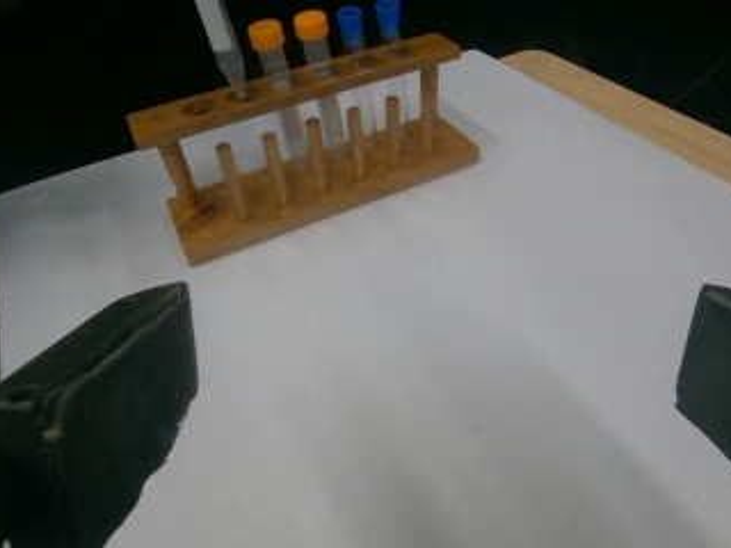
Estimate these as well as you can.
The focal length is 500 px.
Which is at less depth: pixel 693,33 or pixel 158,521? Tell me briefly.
Pixel 158,521 is nearer the lens.
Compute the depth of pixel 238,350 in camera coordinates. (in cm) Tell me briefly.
Maybe 29.4 cm.
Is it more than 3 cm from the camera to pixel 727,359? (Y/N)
Y
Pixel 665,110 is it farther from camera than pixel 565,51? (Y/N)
N
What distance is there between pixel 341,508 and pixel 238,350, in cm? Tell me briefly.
roughly 11.1 cm
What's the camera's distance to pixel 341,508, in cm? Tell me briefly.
Roughly 22.6 cm from the viewpoint.
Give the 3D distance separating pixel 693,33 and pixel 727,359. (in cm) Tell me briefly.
157.1 cm
